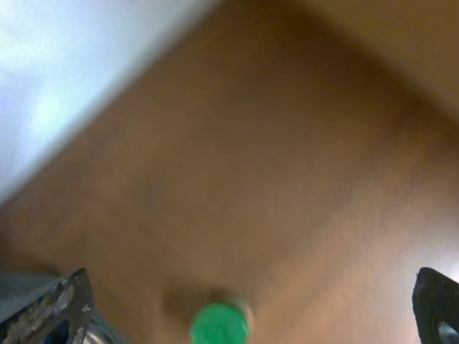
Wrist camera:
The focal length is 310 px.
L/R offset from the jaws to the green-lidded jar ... Left: 4 cm.
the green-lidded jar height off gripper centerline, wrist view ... Down: 25 cm.
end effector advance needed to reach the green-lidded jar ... 19 cm.
